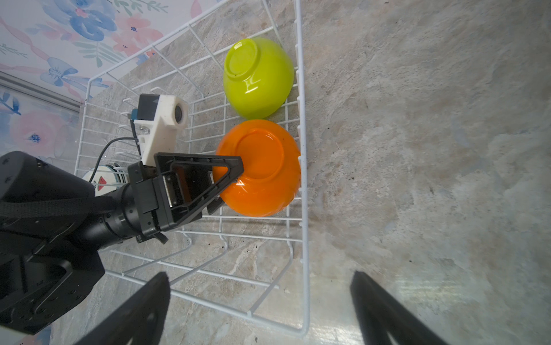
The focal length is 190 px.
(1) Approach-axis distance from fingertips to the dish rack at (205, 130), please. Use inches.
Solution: Looks like 12.5 inches.
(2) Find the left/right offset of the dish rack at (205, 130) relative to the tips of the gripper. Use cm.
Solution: From here, 10.5 centimetres left.
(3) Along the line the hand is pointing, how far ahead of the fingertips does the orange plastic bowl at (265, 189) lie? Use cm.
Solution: About 11.0 centimetres along the axis.
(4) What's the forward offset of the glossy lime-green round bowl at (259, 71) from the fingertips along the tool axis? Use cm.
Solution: Roughly 21.7 centimetres.
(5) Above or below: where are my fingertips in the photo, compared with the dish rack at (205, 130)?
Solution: In the photo, the fingertips are below the dish rack at (205, 130).
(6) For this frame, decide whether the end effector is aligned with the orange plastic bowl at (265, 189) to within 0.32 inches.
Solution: No
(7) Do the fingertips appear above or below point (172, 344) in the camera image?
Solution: The fingertips appear above point (172, 344) in the camera image.
